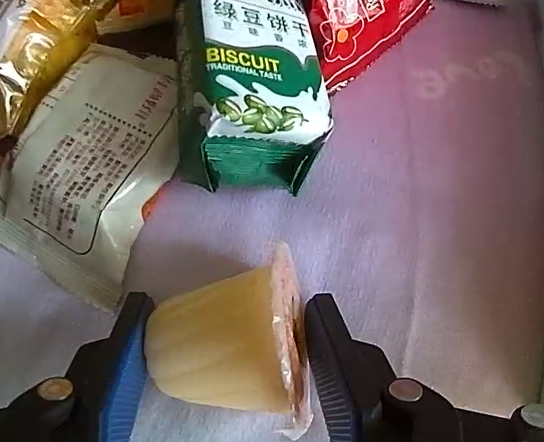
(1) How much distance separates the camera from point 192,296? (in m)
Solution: That's 0.107 m.
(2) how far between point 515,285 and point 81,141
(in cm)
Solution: It comes to 14.3 cm.
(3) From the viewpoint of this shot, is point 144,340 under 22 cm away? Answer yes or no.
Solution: Yes
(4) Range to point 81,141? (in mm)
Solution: The camera is 129 mm from point 81,141.
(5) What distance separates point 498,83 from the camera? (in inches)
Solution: I'd say 6.1 in.
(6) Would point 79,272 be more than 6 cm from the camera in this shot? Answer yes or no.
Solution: Yes
